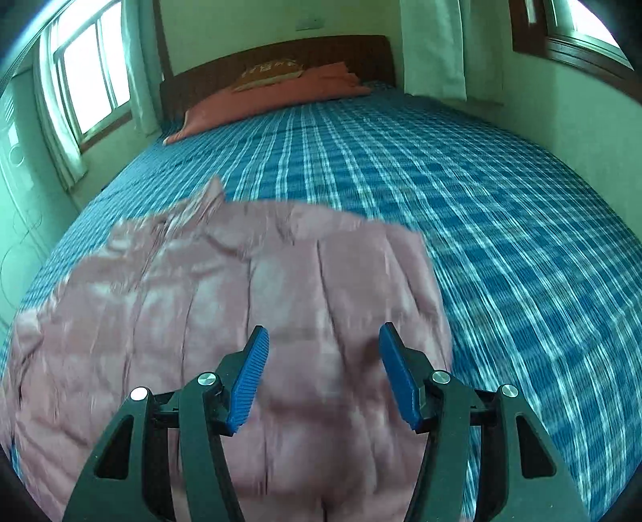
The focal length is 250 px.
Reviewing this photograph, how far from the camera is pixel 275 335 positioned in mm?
149

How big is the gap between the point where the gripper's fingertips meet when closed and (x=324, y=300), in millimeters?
34

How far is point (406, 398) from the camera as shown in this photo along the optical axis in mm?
74

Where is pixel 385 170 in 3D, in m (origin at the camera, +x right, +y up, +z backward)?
(0.081, 0.135, -0.309)

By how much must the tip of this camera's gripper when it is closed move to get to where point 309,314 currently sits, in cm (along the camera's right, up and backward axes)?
(-1.2, 0.9, -2.5)

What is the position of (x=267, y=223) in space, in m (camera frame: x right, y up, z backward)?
(-0.056, 0.046, -0.232)

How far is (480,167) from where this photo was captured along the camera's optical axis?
30.3 cm

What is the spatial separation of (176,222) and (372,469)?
313 millimetres

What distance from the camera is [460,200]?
0.24 meters

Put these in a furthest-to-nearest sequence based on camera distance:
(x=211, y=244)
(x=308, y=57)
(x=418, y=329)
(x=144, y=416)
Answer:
(x=308, y=57) → (x=211, y=244) → (x=418, y=329) → (x=144, y=416)

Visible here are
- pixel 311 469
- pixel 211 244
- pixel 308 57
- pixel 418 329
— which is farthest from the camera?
pixel 308 57

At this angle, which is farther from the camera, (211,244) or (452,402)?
(211,244)

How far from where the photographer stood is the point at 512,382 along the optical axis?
4.39 inches

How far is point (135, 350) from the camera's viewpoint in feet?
0.51

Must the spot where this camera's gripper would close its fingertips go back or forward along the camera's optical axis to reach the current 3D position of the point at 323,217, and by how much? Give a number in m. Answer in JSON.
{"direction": "forward", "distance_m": 0.099}

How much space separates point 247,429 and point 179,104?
5.606 ft

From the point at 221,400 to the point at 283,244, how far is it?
15.6 centimetres

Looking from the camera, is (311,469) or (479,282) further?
(479,282)

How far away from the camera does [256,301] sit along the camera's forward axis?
16.9cm

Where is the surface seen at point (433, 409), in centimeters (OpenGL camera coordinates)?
(3.4, -4.4, -6.4)

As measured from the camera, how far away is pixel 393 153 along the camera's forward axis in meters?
0.35

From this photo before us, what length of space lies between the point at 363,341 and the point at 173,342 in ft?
0.47

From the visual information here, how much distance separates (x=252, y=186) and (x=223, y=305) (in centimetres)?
21.5

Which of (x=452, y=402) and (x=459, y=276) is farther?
(x=459, y=276)

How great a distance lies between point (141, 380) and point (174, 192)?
38.5 centimetres

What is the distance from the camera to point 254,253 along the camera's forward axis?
204mm

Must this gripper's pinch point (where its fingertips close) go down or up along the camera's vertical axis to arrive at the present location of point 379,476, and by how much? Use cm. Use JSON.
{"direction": "down", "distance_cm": 6.6}
